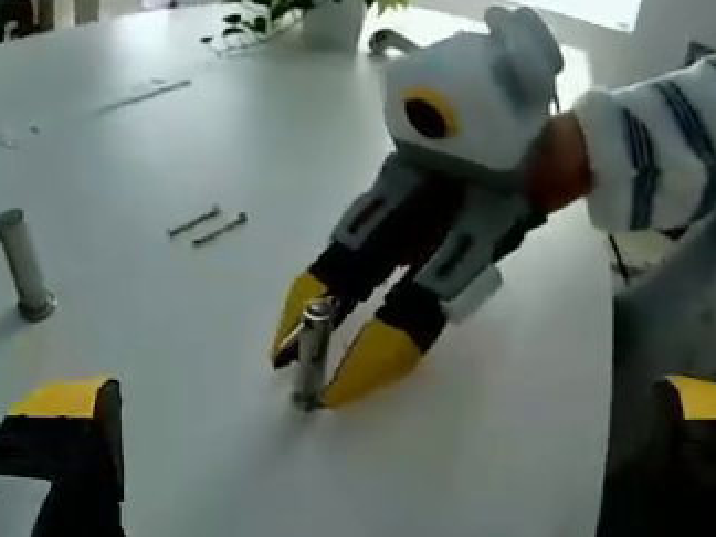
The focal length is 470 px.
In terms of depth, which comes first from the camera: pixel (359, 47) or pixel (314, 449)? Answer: Pixel (359, 47) and pixel (314, 449) differ in depth, and the closer of them is pixel (314, 449).
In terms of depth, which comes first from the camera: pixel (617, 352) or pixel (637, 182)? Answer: Pixel (617, 352) and pixel (637, 182) differ in depth, and the closer of them is pixel (637, 182).
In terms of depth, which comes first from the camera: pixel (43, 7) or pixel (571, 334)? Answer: Pixel (43, 7) and pixel (571, 334) differ in depth, and the closer of them is pixel (571, 334).
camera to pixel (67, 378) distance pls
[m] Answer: The depth of pixel (67, 378) is 0.210 m.
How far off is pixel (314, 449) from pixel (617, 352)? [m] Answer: The vector from pixel (617, 352) to pixel (314, 449) has a length of 0.237 m.
